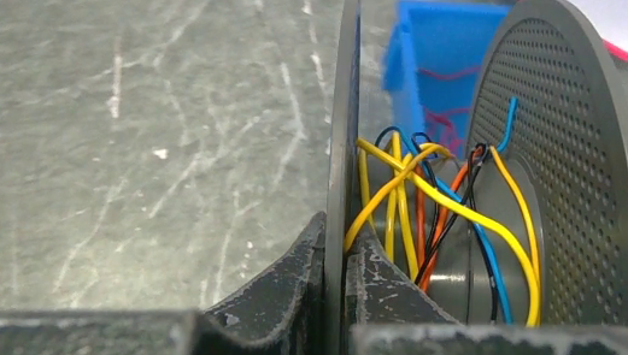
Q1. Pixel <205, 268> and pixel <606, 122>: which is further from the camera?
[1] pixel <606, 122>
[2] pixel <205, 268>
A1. [2] pixel <205, 268>

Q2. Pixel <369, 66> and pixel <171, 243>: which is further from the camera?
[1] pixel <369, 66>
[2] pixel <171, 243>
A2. [1] pixel <369, 66>

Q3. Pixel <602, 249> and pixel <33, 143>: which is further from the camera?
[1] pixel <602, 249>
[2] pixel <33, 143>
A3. [2] pixel <33, 143>

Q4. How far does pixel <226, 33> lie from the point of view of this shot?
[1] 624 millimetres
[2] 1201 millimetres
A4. [1] 624 millimetres

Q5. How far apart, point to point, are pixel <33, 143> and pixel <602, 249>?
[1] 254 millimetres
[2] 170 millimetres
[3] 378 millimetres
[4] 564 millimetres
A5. [4] 564 millimetres

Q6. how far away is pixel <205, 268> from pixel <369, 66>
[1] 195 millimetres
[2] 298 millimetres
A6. [2] 298 millimetres

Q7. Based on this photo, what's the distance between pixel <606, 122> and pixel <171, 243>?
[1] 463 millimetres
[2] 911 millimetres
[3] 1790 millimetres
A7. [1] 463 millimetres

